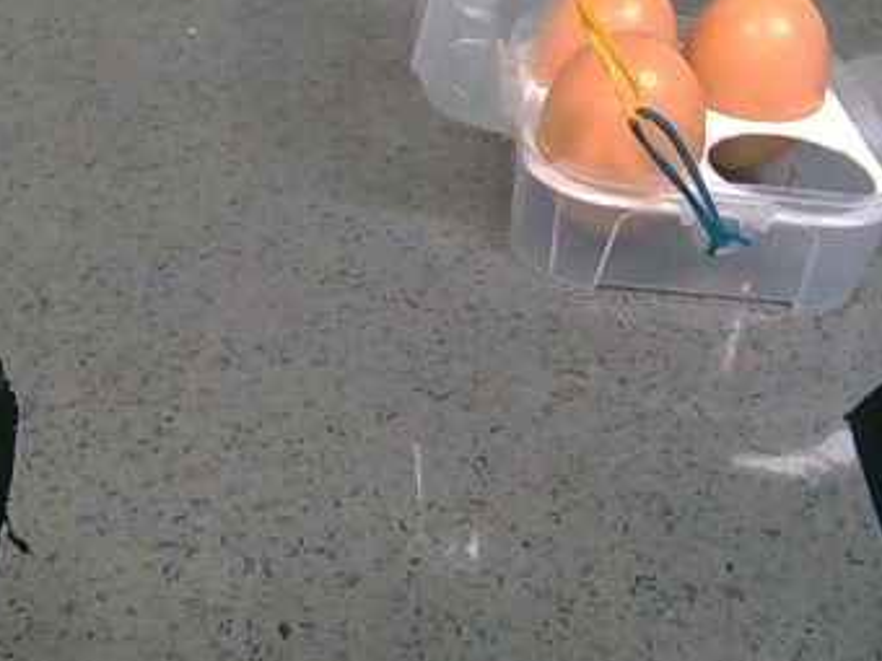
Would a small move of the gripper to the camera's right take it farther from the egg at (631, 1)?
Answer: no
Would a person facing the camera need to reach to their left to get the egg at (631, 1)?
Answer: yes
